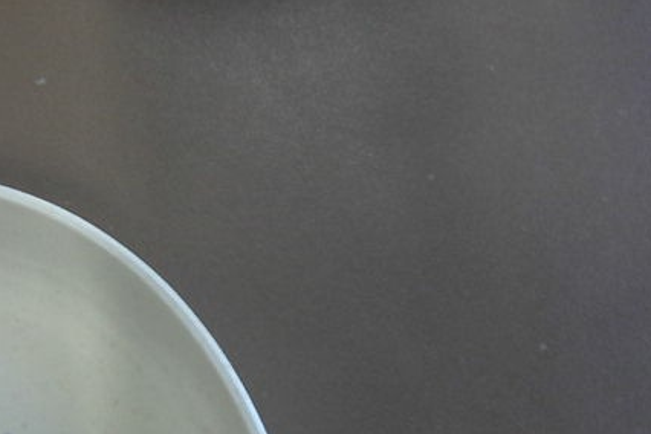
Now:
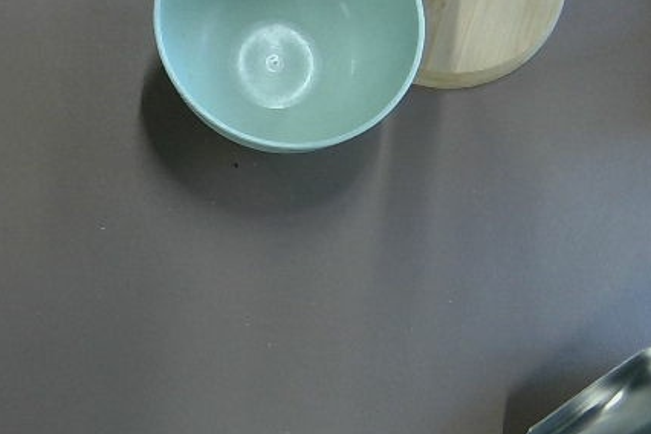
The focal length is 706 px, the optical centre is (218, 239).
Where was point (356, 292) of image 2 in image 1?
[576, 14]
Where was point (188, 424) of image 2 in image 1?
[317, 392]
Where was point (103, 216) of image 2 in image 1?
[36, 64]
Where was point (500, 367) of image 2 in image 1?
out of view
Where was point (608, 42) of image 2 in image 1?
out of view
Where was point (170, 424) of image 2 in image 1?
[279, 403]
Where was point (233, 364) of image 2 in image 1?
[368, 242]
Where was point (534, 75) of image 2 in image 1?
out of view
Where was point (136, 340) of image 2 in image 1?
[161, 259]
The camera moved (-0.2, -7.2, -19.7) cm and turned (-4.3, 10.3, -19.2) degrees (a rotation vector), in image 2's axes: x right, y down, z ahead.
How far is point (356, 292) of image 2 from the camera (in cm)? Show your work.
In image 1: (576, 14)
Lens distortion: small
Without the rotation = (576, 14) rotated by (4.3, -10.3, 19.2) degrees = (493, 79)
Parallax in y = 79 - 292 = -213 px
Pixels from centre = 79 - 239 = -160 px
Depth = (focal length * move down - pixels from centre * move ahead) / parallax = (706 * (-7.2) - (-160) * (-19.7)) / (-213) = (-5083.2 - 3152) / (-213) = -8235.2 / (-213) = 38.7 cm
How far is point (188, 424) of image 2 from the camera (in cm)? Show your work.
In image 1: (317, 392)
Lens distortion: small
Without the rotation = (317, 392) rotated by (4.3, -10.3, 19.2) degrees = (145, 340)
Parallax in y = 340 - 424 = -84 px
Pixels from centre = 340 - 239 = 101 px
Depth = (focal length * move down - pixels from centre * move ahead) / parallax = (706 * (-7.2) - 101 * (-19.7)) / (-84) = (-5083.2 - (-1989.7)) / (-84) = -3093.5 / (-84) = 36.8 cm
